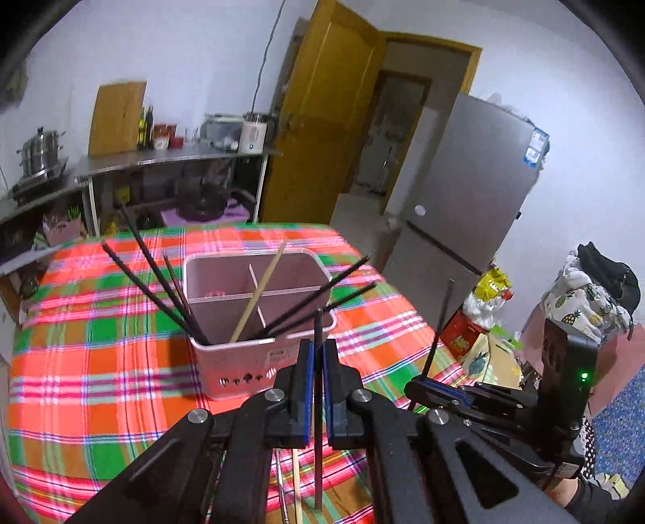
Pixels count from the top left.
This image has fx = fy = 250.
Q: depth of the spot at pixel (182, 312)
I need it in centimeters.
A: I'd say 18.5 cm.
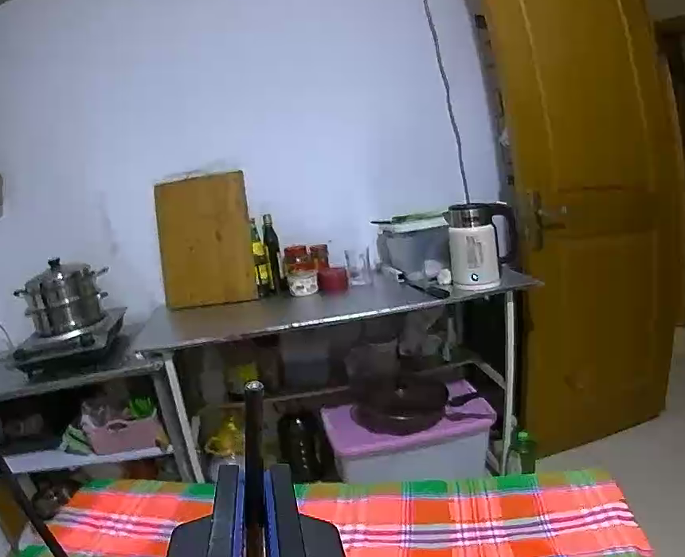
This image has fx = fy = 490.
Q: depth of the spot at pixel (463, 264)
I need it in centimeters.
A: I'd say 138.9 cm.
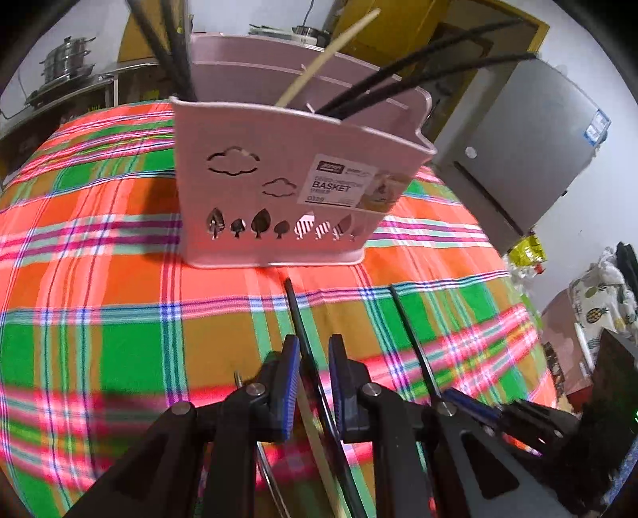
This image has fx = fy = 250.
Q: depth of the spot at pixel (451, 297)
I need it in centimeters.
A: I'd say 21.3 cm.
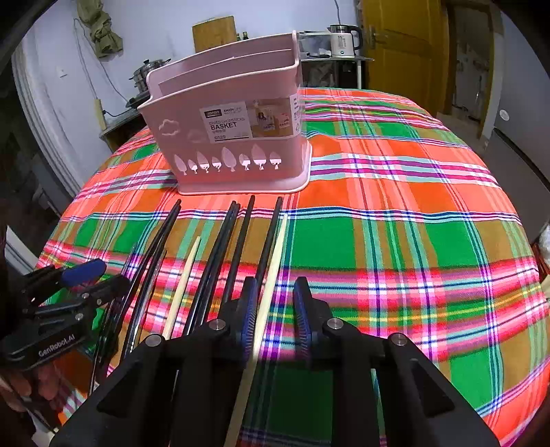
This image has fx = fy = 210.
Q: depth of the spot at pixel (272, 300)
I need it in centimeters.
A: I'd say 12.9 cm.
